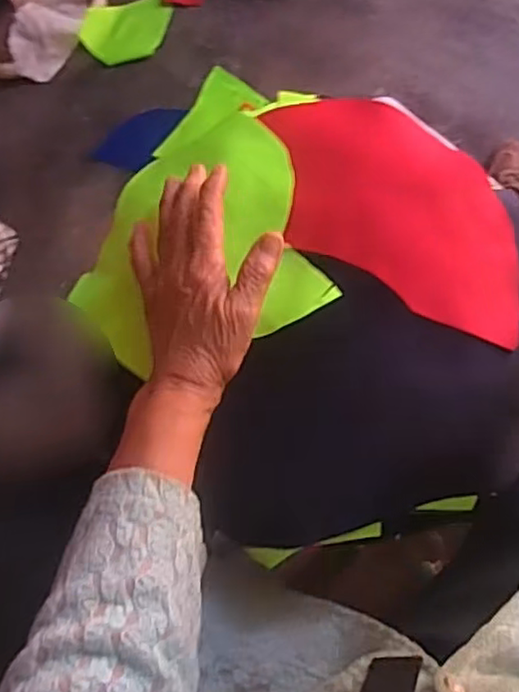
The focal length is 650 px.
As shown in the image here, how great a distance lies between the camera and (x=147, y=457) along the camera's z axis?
400 millimetres

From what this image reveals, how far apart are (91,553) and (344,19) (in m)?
0.933

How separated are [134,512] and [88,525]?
29mm

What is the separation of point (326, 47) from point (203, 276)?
733mm

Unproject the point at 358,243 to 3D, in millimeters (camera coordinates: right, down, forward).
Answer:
(73, -75, 464)

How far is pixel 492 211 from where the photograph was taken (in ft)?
1.508

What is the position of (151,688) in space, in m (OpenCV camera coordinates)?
(-0.051, 0.168, 0.348)

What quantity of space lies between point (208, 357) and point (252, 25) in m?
0.811

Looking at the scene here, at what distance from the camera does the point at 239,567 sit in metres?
0.481

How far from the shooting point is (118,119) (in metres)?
1.044

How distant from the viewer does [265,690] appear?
459 mm

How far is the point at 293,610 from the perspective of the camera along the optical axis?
0.477 metres

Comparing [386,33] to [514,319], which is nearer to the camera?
[514,319]

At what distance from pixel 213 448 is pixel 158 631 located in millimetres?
157

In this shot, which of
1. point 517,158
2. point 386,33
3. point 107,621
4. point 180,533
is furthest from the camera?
point 386,33

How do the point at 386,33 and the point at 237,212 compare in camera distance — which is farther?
the point at 386,33

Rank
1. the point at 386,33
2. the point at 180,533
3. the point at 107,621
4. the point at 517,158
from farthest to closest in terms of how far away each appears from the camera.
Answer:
1. the point at 386,33
2. the point at 517,158
3. the point at 180,533
4. the point at 107,621

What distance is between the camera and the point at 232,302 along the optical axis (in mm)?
419

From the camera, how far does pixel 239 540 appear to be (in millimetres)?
486

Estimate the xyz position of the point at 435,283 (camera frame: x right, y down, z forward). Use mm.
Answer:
(125, -45, 446)

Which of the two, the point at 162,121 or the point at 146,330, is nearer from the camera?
the point at 146,330

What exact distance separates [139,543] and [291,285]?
7.64 inches

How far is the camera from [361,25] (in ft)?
3.290
